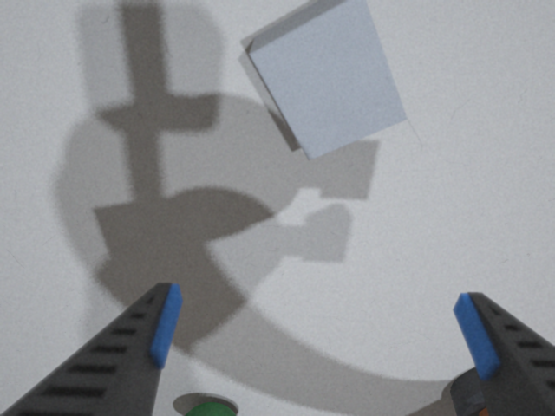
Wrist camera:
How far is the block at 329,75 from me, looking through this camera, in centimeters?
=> 12.5 cm
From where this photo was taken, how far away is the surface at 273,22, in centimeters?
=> 13.5 cm
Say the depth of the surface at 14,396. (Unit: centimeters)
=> 34.5 cm
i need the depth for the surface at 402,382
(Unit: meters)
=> 0.293 m
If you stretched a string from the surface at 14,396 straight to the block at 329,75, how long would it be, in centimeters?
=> 40.1 cm
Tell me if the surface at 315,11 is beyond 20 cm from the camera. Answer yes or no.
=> no
